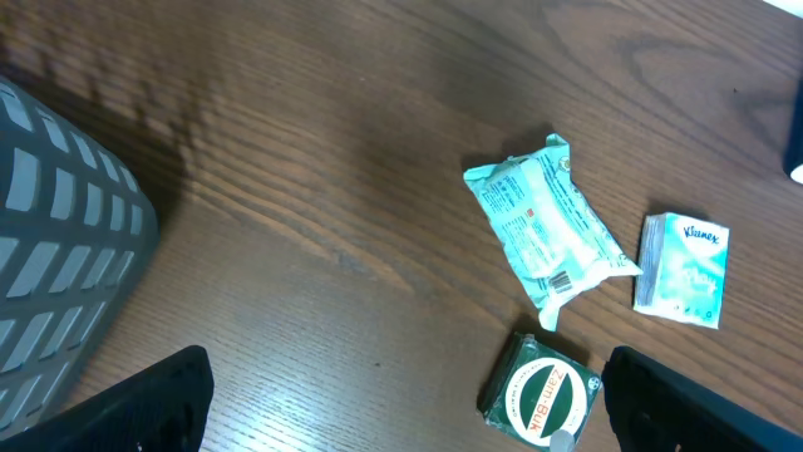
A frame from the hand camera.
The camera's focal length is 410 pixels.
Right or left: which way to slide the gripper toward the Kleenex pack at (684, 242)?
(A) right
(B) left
(A) right
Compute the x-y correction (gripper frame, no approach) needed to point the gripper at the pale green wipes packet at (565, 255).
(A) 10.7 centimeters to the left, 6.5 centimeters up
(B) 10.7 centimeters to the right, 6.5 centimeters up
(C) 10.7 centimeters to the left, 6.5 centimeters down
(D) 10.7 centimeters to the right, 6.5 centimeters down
(D) 10.7 centimeters to the right, 6.5 centimeters down
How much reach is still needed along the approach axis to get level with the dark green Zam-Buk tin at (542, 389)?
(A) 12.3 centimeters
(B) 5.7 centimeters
(A) 12.3 centimeters
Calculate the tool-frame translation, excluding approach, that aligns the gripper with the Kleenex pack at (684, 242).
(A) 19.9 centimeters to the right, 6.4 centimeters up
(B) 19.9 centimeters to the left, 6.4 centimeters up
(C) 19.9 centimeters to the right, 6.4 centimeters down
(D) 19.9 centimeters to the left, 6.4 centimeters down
(C) 19.9 centimeters to the right, 6.4 centimeters down
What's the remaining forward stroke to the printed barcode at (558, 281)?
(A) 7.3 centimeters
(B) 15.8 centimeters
(B) 15.8 centimeters
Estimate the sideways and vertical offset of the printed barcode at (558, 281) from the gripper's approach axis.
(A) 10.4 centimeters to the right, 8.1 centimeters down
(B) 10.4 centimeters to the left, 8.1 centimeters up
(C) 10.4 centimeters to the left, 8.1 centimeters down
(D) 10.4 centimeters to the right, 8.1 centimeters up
(A) 10.4 centimeters to the right, 8.1 centimeters down
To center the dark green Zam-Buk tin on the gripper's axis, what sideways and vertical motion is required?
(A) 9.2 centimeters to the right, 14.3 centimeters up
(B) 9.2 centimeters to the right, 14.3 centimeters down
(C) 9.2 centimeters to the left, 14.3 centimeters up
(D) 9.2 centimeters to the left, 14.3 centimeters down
(B) 9.2 centimeters to the right, 14.3 centimeters down
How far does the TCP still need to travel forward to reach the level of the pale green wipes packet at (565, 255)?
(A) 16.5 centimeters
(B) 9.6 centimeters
(A) 16.5 centimeters
